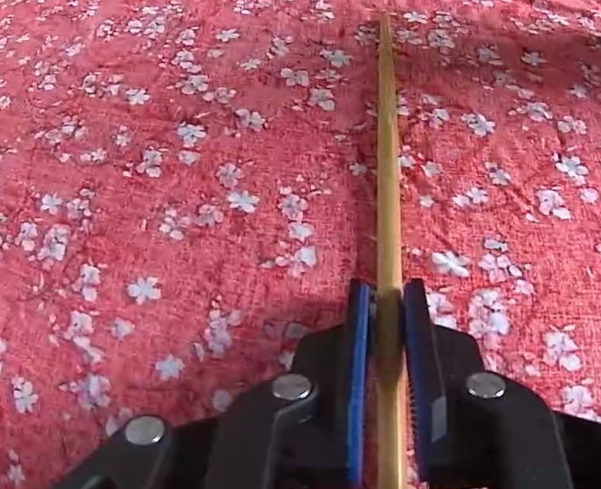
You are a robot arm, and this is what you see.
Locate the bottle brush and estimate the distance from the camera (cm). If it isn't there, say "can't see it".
can't see it
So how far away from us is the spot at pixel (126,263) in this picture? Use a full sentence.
From where the picture was taken, the spot at pixel (126,263) is about 14.7 centimetres away.
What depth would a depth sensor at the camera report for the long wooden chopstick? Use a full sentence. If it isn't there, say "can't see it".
The estimated depth of the long wooden chopstick from the camera is 14.9 centimetres.
